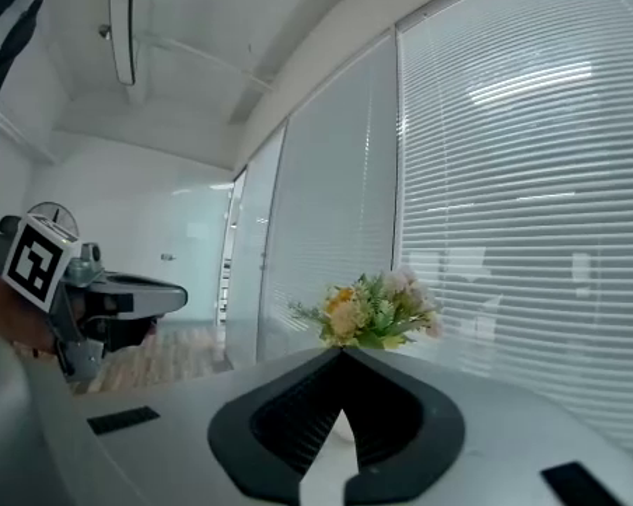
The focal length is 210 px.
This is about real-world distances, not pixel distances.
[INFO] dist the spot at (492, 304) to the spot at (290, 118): 1.64 m
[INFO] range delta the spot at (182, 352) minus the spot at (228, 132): -0.87 m
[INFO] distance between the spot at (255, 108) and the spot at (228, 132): 0.55 m
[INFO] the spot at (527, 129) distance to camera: 0.30 m
